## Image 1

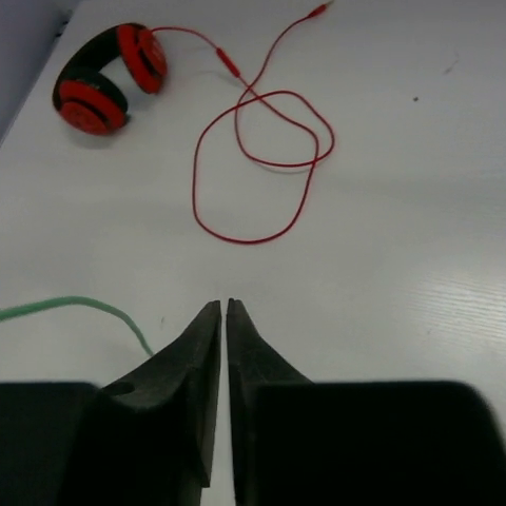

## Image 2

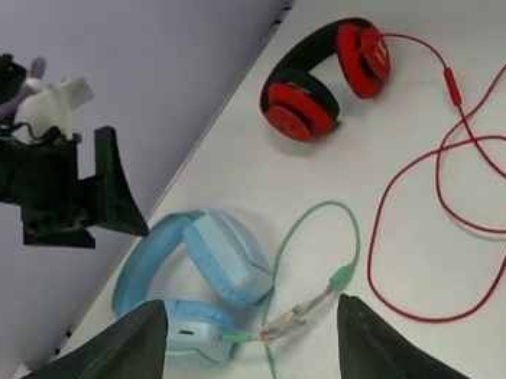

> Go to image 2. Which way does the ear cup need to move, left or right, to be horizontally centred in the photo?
left
